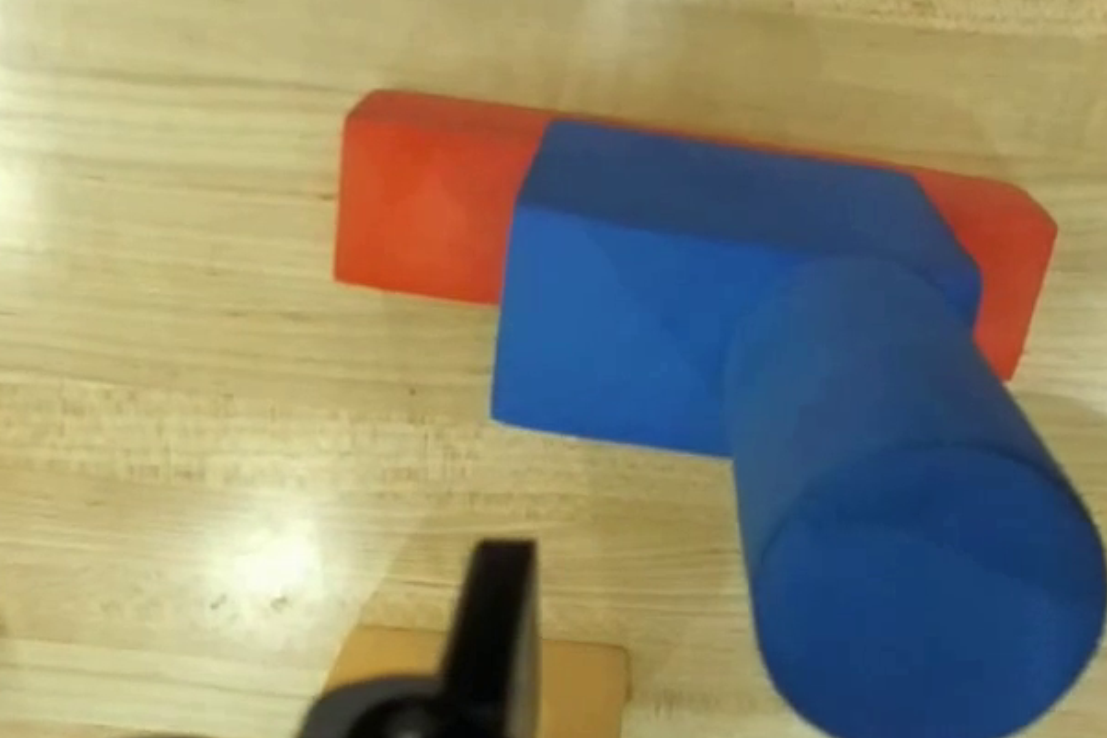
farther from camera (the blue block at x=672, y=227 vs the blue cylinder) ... blue block
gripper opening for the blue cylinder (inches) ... 1.4
